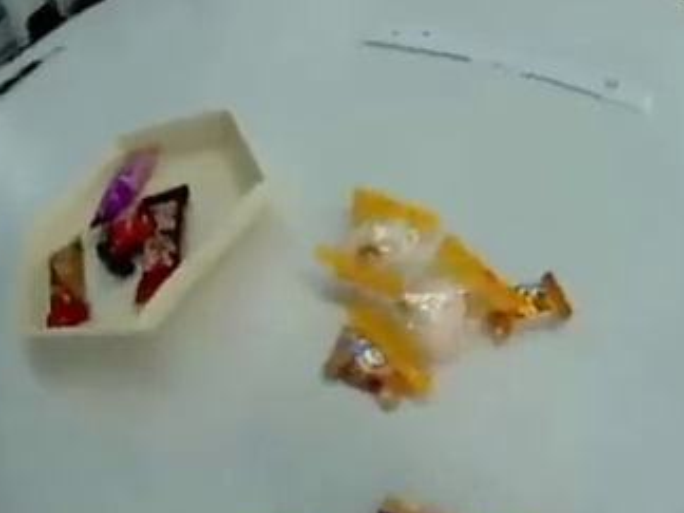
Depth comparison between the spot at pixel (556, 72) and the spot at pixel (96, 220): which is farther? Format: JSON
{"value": "spot at pixel (556, 72)"}

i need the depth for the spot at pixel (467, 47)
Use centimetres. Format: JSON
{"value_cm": 41.8}

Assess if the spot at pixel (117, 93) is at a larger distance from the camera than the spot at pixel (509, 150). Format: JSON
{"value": true}

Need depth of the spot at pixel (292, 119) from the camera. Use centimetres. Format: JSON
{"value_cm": 36.8}

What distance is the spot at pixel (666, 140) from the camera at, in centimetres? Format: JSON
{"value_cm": 28.8}

